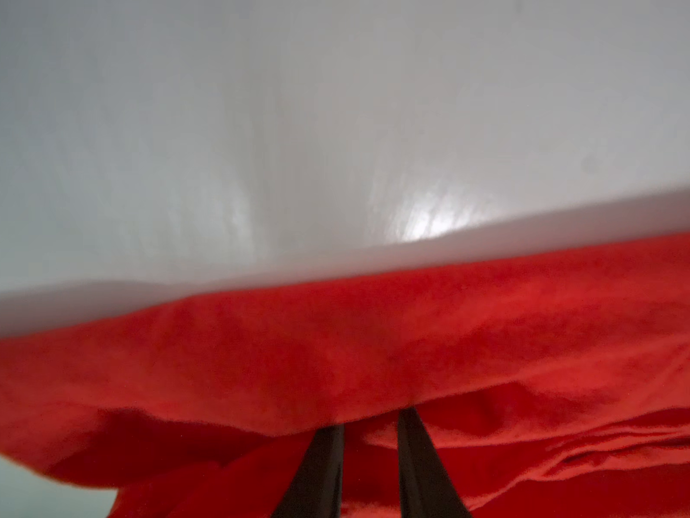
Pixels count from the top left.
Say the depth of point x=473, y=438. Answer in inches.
Point x=473, y=438 sits 3.5 inches from the camera.
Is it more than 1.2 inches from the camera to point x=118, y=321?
Yes
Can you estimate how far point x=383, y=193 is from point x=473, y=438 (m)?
A straight line from point x=473, y=438 to point x=383, y=193 would be 0.078 metres long.
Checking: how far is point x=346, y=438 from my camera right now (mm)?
Looking through the camera, point x=346, y=438 is about 90 millimetres away.
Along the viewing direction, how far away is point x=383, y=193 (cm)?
The estimated depth of point x=383, y=193 from the camera is 5.8 centimetres.
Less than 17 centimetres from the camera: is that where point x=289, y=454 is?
Yes
